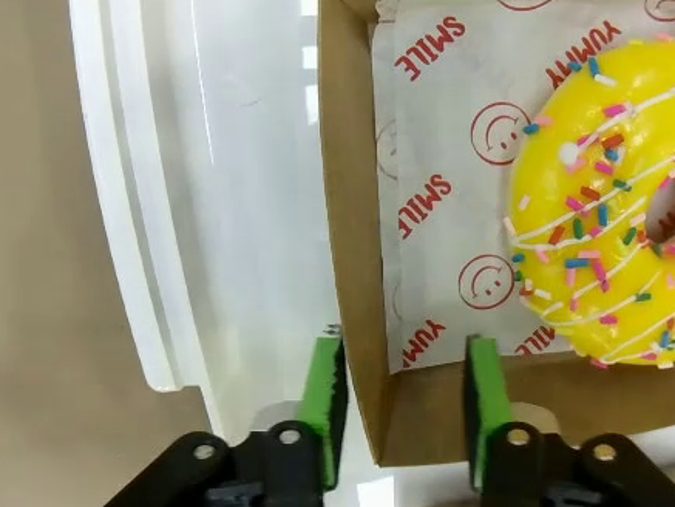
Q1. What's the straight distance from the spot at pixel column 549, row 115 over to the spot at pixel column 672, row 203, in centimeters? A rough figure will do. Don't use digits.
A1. Six centimetres

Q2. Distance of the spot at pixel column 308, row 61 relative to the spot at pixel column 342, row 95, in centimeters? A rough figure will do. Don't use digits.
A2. Two centimetres

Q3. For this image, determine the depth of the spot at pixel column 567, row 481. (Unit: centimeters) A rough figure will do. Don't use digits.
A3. Nine centimetres

